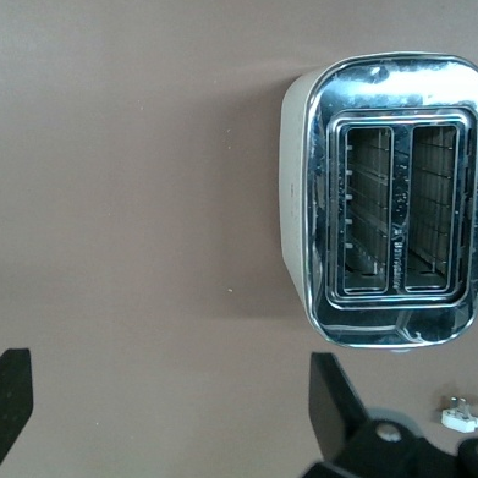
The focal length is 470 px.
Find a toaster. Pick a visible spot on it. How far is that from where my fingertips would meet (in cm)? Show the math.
Where the fingertips would meet: pixel (174, 362), depth ≈ 16.4 cm
Toaster: pixel (399, 201), depth ≈ 39.3 cm
Ahead = object depth - fingertip depth = 39.3 - 16.4 = 22.9 cm
Right of the fingertips ≈ 17.2 cm
Down from the fingertips ≈ -5.1 cm
Distance = sqrt(ahead^2 + right^2 + down^2) = sqrt(22.9^2 + 17.2^2 + (-5.1)^2) = 29.1 cm
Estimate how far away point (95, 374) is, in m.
0.61
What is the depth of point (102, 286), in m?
0.59
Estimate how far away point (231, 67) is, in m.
0.55
